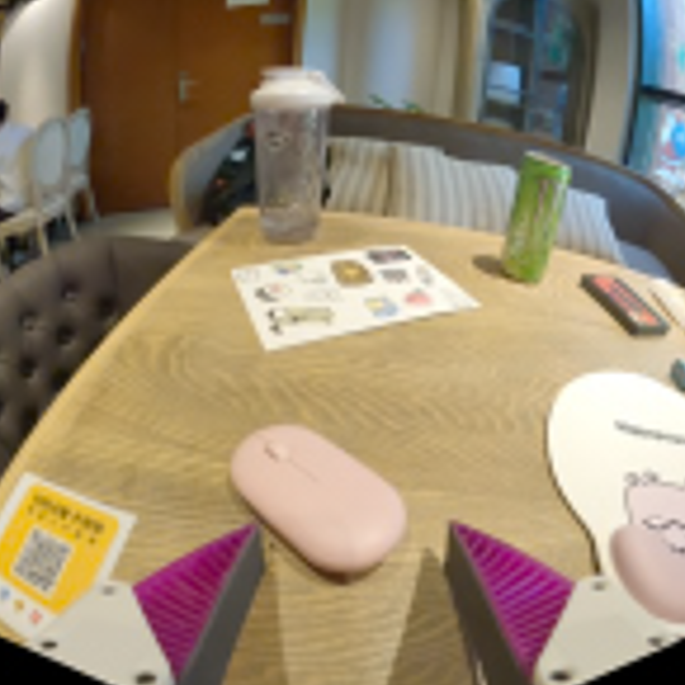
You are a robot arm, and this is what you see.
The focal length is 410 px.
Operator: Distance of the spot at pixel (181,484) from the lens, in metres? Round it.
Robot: It's about 0.22 m away.
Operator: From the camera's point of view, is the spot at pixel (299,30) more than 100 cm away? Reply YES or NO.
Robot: YES
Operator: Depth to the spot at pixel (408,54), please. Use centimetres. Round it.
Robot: Roughly 234 cm.
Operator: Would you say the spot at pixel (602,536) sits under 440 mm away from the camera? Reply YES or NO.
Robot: YES
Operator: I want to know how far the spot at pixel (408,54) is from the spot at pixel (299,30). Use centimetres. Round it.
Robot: Roughly 77 cm.
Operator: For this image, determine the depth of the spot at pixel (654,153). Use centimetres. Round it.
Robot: It's 166 cm away.
